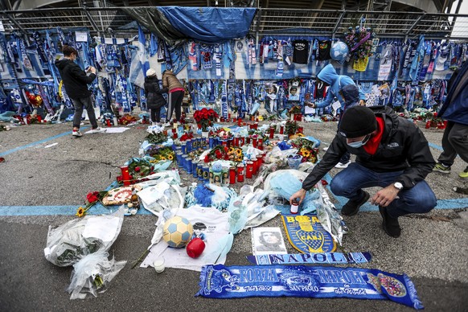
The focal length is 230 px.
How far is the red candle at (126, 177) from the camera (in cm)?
362.3
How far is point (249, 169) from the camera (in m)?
3.982
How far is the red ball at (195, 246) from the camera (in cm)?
228.5
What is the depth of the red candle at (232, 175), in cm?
380.7
